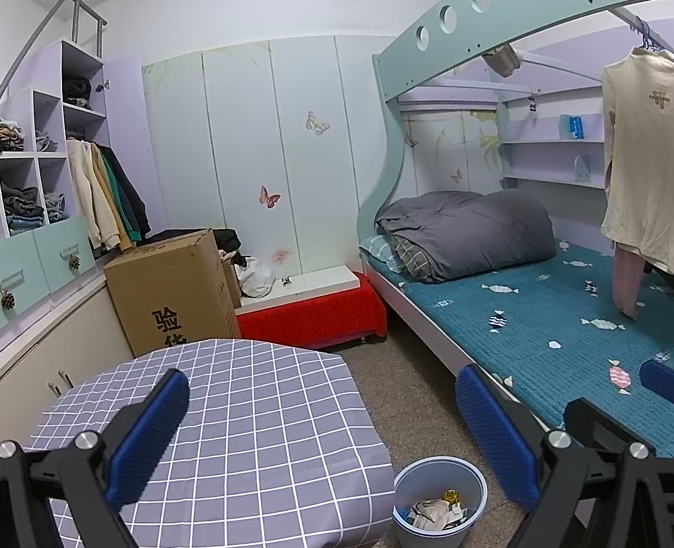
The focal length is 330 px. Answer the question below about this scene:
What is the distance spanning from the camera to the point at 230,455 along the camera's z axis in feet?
1.150

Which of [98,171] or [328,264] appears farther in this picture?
[328,264]

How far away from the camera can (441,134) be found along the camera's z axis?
6.395 ft

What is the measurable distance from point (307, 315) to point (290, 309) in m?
0.094

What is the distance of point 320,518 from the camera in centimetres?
26.1

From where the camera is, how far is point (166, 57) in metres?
1.474

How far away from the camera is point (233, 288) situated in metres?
1.608

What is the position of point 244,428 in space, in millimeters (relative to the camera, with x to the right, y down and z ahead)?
(-122, 207, 395)

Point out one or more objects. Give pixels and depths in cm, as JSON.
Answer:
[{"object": "low red bench", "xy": [312, 314], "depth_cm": 172.1}, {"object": "rolled grey blanket", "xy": [468, 231], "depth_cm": 145.3}]

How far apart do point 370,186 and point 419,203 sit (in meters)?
0.332

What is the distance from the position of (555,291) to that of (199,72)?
2171 mm

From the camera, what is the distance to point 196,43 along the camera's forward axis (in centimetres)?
149.2

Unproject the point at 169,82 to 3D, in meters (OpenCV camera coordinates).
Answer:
(-0.973, -1.138, 1.522)

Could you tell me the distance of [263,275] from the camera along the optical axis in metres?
1.739

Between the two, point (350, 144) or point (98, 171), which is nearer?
point (98, 171)

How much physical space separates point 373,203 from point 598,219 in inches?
54.36

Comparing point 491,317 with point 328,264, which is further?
point 328,264

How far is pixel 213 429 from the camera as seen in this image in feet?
1.298
